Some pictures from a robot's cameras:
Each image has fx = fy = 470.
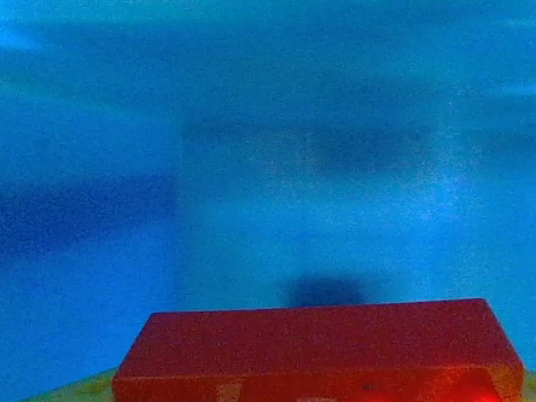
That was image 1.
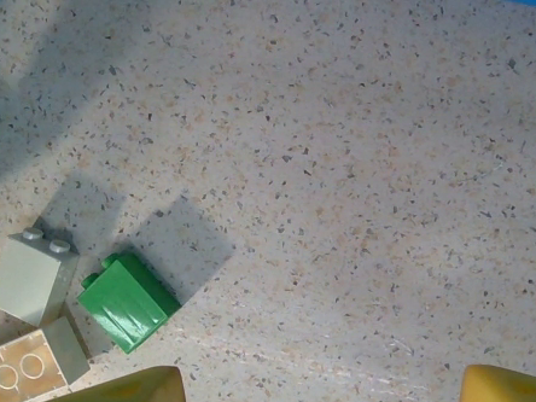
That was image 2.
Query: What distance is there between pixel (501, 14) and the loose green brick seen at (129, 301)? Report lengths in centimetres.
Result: 21.8
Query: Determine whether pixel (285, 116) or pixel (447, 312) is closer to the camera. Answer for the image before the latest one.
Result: pixel (447, 312)
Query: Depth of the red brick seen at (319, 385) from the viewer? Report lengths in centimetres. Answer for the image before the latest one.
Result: 7.1
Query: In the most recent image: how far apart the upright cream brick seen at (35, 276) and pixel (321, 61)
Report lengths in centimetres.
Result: 17.6
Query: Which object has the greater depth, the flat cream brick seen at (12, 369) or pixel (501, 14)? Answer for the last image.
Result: flat cream brick seen at (12, 369)
